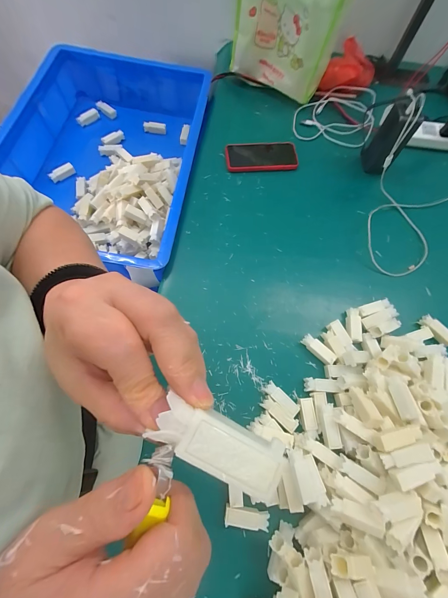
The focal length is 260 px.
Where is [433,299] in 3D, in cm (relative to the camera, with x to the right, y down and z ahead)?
(40.9, 0.0, 50.7)

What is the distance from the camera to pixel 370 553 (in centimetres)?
32.5

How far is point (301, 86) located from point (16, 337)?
2.704 ft

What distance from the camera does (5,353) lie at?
156 mm

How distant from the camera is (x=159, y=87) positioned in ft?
2.440

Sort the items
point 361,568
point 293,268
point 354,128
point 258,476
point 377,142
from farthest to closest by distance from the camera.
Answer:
point 354,128 → point 377,142 → point 293,268 → point 361,568 → point 258,476

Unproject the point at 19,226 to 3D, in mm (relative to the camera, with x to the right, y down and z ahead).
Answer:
(-174, -61, 221)

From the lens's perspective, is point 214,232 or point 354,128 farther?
point 354,128

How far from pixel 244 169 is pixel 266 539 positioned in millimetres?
687

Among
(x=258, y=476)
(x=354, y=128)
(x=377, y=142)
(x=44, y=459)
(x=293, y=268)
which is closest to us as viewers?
(x=258, y=476)

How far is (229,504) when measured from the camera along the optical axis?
1.204 ft

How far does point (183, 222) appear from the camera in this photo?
21.71 inches

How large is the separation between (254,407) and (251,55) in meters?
0.851

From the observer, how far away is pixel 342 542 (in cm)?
34.2

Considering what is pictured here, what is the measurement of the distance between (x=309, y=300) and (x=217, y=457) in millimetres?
430

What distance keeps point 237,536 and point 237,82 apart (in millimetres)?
1017

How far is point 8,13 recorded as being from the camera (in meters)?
0.788

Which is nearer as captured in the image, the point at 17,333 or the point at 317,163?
the point at 17,333

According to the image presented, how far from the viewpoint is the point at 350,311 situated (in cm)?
47.9

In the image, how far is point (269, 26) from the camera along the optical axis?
0.620 m

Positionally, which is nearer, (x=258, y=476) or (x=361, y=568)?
(x=258, y=476)

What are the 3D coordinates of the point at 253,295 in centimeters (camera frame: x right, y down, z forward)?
(5.6, -0.6, 50.4)

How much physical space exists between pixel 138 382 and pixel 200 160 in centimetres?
63.9
